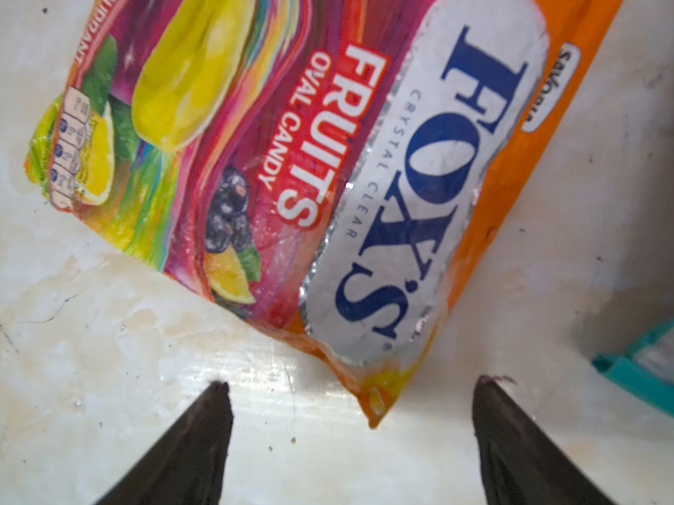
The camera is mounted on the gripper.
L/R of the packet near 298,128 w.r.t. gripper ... left
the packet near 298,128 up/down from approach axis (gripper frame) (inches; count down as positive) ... -2.6
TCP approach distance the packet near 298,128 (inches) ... 0.9
